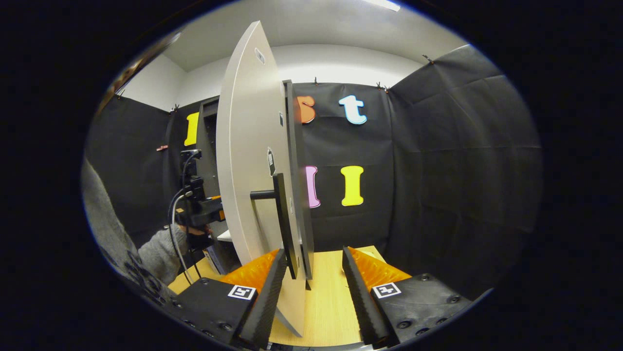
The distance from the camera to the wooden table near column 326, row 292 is 50.4 centimetres.
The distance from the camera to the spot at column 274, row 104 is 30.0 centimetres.
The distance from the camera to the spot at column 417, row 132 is 75.5 centimetres.
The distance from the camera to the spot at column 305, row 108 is 93.0 centimetres.
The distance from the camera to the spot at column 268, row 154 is 23.7 centimetres.
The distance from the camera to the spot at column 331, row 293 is 49.6 centimetres.
